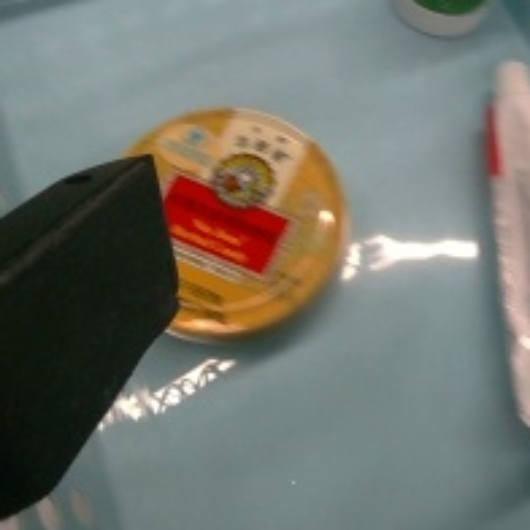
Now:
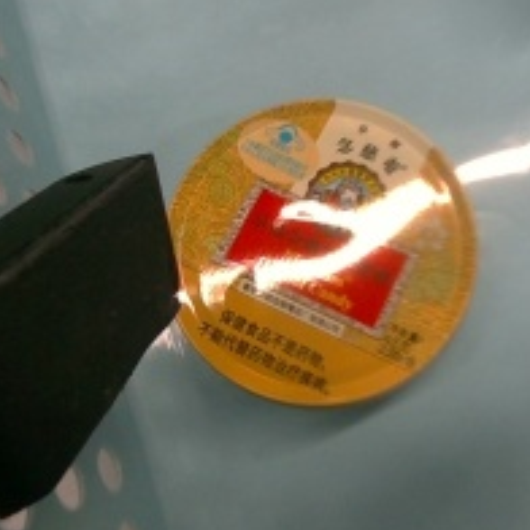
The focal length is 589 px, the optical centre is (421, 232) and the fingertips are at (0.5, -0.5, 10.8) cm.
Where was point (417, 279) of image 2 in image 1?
[298, 238]
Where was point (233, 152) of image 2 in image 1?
[154, 148]
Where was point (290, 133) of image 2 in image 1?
[199, 133]
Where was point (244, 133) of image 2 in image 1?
[162, 134]
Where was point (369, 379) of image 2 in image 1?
[259, 314]
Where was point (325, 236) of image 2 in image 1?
[226, 208]
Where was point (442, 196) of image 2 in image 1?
[318, 176]
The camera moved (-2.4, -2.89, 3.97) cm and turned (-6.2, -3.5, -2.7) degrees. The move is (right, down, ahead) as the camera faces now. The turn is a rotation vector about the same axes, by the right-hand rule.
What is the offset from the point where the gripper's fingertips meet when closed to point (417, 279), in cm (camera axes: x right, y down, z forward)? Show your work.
Same point in image 1: (298, 238)
Lens distortion: small
With the camera's turn undone = (298, 238) rotated by (6.2, 3.5, 2.7) degrees = (336, 169)
Shift in y = 169 - 279 = -110 px
Pixels from centre = 169 - 232 = -63 px
Depth = (focal length · move down - pixels from centre · move ahead) / shift = (589 · (-2.89) - (-63) · 3.97) / (-110) = (-1702.21 - (-250.11)) / (-110) = -1452.1 / (-110) = 13.2 cm
Right of the camera = (x - centre x) · depth / focal length = (417 - 421) · 13.2 / 589 = -0.1 cm
Down from the camera = (y - centre y) · depth / focal length = (279 - 232) · 13.2 / 589 = 1.1 cm
Offset = (right, down, depth) - fingertips = (-0.1, 1.1, 13.2) - (0.5, -0.5, 10.8) = (-0.6, 1.6, 2.4) cm
Is that point where the fingertips would close? no
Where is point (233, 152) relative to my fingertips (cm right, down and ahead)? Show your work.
Same point in image 1: (154, 148)
Lens distortion: small
With the camera's turn undone = (154, 148) rotated by (6.2, 3.5, 2.7) degrees = (197, 73)
Shift in y = 73 - 152 = -79 px
Pixels from centre = 73 - 232 = -159 px
Depth = (focal length · move down - pixels from centre · move ahead) / shift = (589 · (-2.89) - (-159) · 3.97) / (-79) = (-1702.21 - (-631.23)) / (-79) = -1070.98 / (-79) = 13.6 cm
Right of the camera = (x - centre x) · depth / focal length = (233 - 421) · 13.6 / 589 = -4.3 cm
Down from the camera = (y - centre y) · depth / focal length = (152 - 232) · 13.6 / 589 = -1.8 cm
Offset = (right, down, depth) - fingertips = (-4.3, -1.8, 13.6) - (0.5, -0.5, 10.8) = (-4.8, -1.3, 2.8) cm
Is that point where the fingertips would close? no
